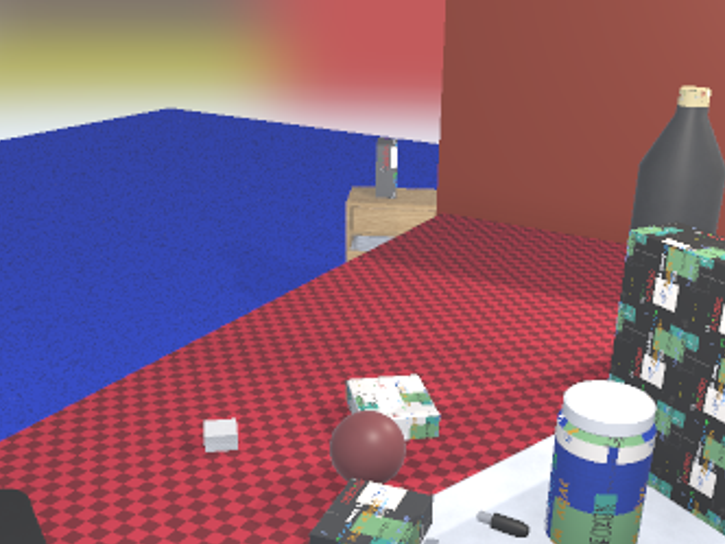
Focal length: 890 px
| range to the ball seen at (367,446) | 73.1 cm |
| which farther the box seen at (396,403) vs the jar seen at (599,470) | the box |
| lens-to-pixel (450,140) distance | 156.2 cm |
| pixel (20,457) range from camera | 80.9 cm |
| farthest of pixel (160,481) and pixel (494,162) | pixel (494,162) |
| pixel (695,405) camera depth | 70.8 cm |
